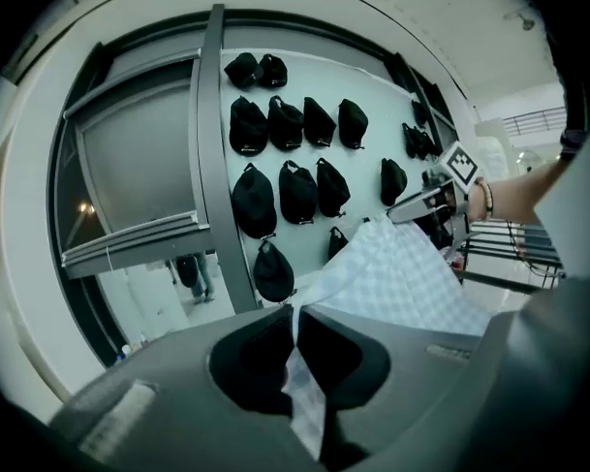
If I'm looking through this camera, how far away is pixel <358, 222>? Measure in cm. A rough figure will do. That's 70 centimetres.
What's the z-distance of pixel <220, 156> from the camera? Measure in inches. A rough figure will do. I'd estimate 15 inches.
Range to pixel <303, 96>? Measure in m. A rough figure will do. Roughly 0.55 metres.
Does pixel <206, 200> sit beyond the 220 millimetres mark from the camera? Yes.
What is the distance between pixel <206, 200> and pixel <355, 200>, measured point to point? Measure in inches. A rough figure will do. The distance is about 25 inches.
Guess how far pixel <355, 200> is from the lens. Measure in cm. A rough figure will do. About 68 centimetres.
